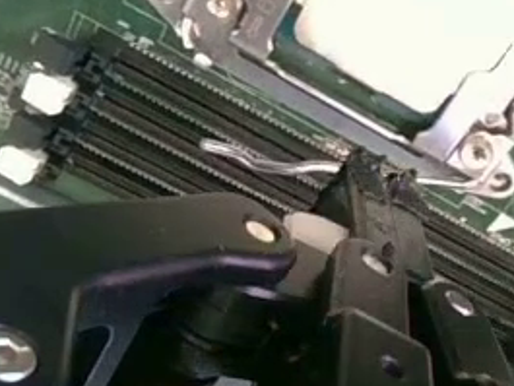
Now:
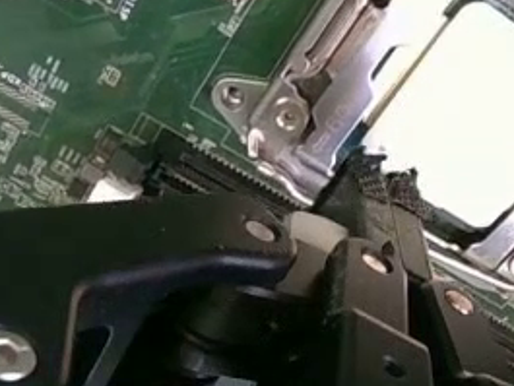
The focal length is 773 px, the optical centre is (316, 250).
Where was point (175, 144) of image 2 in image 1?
[110, 41]
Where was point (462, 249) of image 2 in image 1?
[410, 140]
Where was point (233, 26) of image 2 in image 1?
out of view
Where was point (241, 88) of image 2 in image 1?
out of view
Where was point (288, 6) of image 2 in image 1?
out of view
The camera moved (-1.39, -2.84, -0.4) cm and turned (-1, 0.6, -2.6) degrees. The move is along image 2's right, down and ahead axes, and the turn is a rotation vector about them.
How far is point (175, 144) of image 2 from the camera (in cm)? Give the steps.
In image 1: (110, 41)
Lens distortion: small
Without the rotation = (110, 41) rotated by (1, -0.6, 2.6) degrees = (110, 16)
Parallax in y = 16 − 144 = -128 px
Pixels from centre = 16 − 250 = -234 px
Depth = (focal length × move down − pixels from centre × move ahead) ÷ parallax = (773 × (-2.84) − (-234) × (-0.4)) ÷ (-128) = (-2195.32 − 93.6) ÷ (-128) = -2288.92 ÷ (-128) = 17.9 cm
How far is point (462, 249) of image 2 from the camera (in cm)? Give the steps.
In image 1: (410, 140)
Lens distortion: small
Without the rotation = (410, 140) rotated by (1, -0.6, 2.6) degrees = (407, 131)
Parallax in y = 131 − 249 = -118 px
Pixels from centre = 131 − 250 = -119 px
Depth = (focal length × move down − pixels from centre × move ahead) ÷ parallax = (773 × (-2.84) − (-119) × (-0.4)) ÷ (-118) = (-2195.32 − 47.6) ÷ (-118) = -2242.92 ÷ (-118) = 19.0 cm
